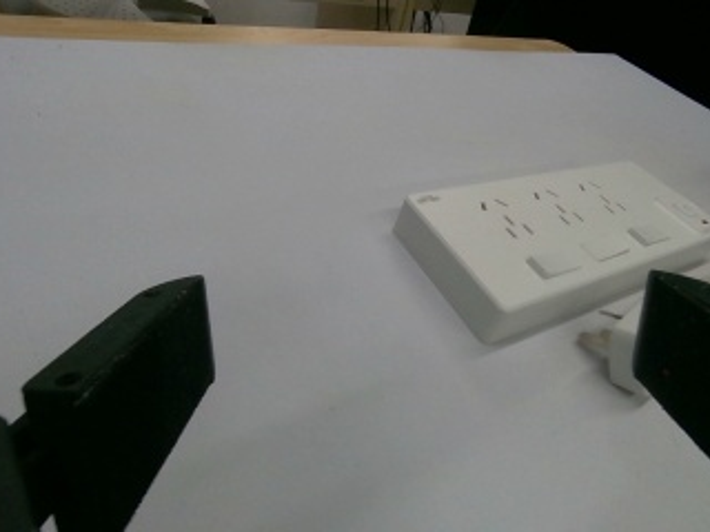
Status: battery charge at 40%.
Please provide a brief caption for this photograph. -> A white power strip and a plug rest on a white table before an open black gripper.
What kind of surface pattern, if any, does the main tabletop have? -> Plain white, with no evident pattern
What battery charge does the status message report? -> 40%
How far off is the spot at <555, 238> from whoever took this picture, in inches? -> About 10.1 in
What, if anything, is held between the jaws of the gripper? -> The gripper is not holding anything.
